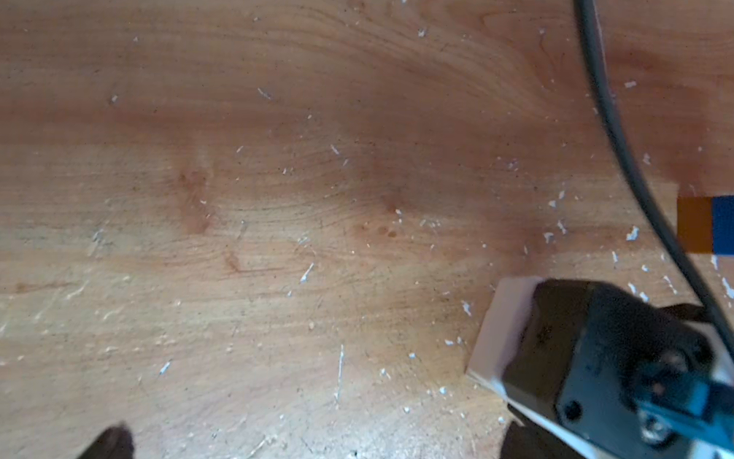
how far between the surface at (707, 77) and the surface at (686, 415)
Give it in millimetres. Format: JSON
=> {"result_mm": 286}
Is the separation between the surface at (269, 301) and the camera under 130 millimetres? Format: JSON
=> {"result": false}
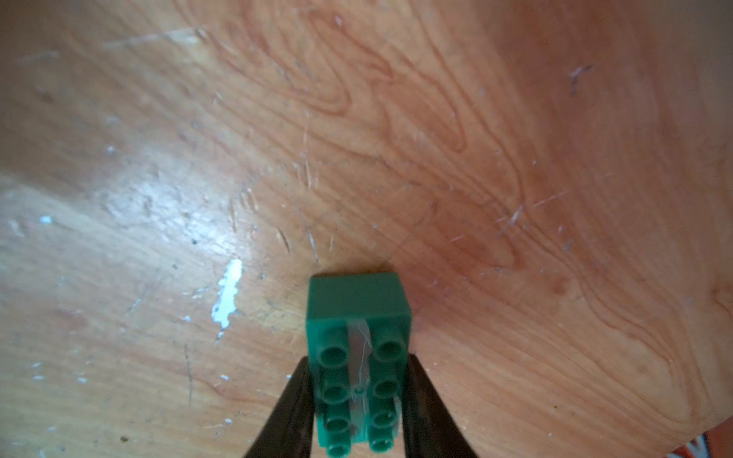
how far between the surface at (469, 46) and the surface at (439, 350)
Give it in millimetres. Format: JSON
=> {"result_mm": 110}
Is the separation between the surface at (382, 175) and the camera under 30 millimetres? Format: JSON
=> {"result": false}
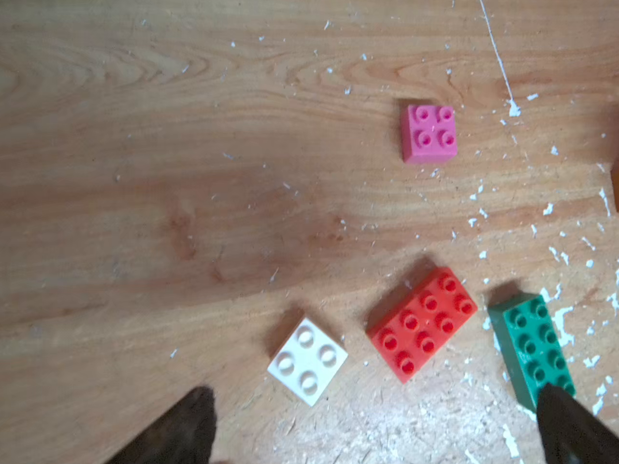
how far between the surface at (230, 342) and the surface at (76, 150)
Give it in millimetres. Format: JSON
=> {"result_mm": 135}
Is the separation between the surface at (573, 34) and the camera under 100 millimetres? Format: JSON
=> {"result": false}
